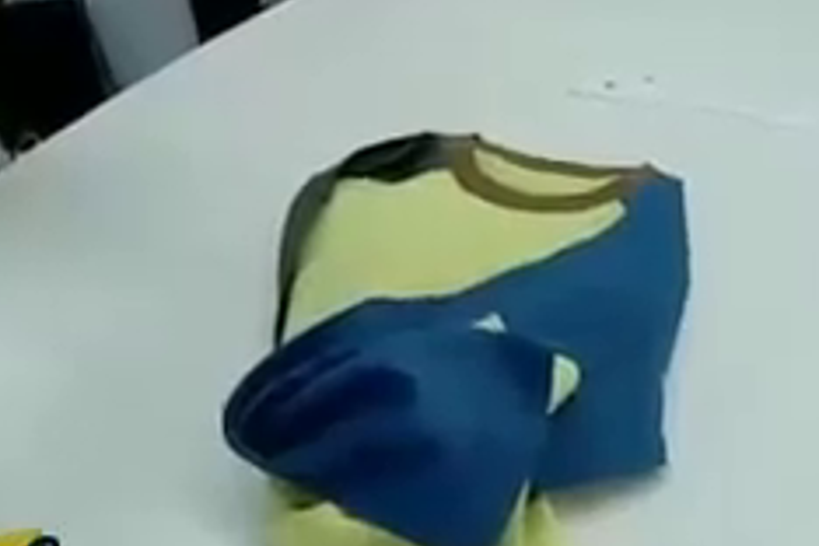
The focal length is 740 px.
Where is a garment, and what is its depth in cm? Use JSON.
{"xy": [477, 292], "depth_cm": 35.6}
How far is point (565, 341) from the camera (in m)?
0.321
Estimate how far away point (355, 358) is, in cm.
26.6
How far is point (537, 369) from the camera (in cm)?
26.5
